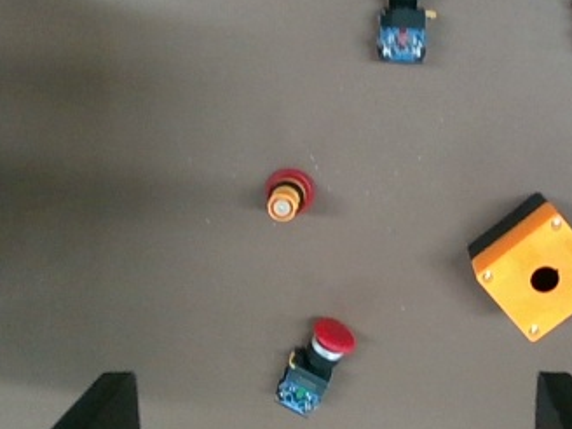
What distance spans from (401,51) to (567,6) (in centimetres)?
13.5

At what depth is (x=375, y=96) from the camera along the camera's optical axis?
1.716ft

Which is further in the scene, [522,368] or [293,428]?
[293,428]

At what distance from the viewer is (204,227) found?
576mm

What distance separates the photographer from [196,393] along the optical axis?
62.4 centimetres

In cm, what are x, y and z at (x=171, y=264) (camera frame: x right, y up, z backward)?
(-9.2, -4.0, -59.0)

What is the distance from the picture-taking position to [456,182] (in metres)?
0.534

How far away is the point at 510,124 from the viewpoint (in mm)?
514

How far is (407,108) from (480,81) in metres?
0.061

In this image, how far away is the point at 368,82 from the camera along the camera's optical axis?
0.520 meters

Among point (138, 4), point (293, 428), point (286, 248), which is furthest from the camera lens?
point (293, 428)

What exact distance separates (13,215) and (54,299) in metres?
0.079

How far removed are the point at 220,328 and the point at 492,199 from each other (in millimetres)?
256

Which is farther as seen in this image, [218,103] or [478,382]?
[478,382]

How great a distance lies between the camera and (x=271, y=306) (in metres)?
0.589

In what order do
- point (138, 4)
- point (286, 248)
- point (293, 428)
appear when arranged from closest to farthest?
1. point (138, 4)
2. point (286, 248)
3. point (293, 428)

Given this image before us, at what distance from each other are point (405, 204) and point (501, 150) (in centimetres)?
8.9

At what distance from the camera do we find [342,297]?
57.8 cm

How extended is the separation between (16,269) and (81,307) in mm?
61

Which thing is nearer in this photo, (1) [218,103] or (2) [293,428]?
(1) [218,103]

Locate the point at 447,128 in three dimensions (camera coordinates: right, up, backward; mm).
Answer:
(128, 69, -522)

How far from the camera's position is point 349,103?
527 millimetres

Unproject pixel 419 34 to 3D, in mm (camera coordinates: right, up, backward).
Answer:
(97, 132, -478)
